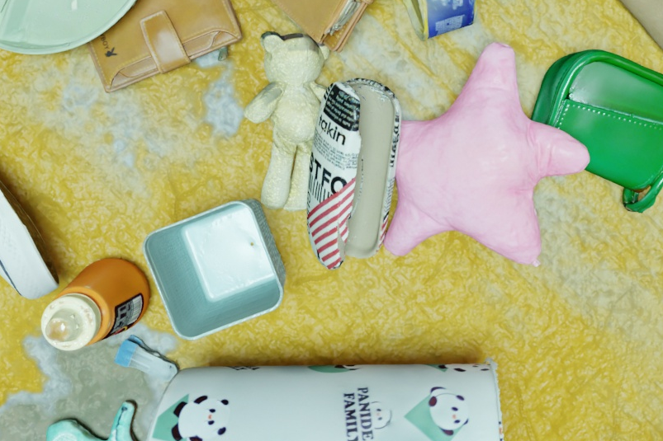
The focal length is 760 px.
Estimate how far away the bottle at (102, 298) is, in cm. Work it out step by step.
Edges: (55, 348), (139, 268)
Physical size ≈ 9.4 cm
Apparent size = √((139 - 55)² + (348 - 268)²) = 116 px
Distance = focal length · physical size / apparent size = 760 · 9.4 / 116 = 61.6 cm
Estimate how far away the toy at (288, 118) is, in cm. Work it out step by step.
Edges: (297, 33), (266, 208)
Physical size ≈ 15.4 cm
Apparent size = √((297 - 266)² + (208 - 33)²) = 178 px
Distance = focal length · physical size / apparent size = 760 · 15.4 / 178 = 65.8 cm
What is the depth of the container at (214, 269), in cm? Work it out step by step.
Edges: (158, 291), (276, 246)
Physical size ≈ 10.5 cm
Apparent size = √((276 - 158)² + (291 - 246)²) = 126 px
Distance = focal length · physical size / apparent size = 760 · 10.5 / 126 = 63.3 cm
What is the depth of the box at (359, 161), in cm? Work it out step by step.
Edges: (358, 78), (337, 268)
Physical size ≈ 16.2 cm
Apparent size = √((358 - 337)² + (268 - 78)²) = 191 px
Distance = focal length · physical size / apparent size = 760 · 16.2 / 191 = 64.5 cm
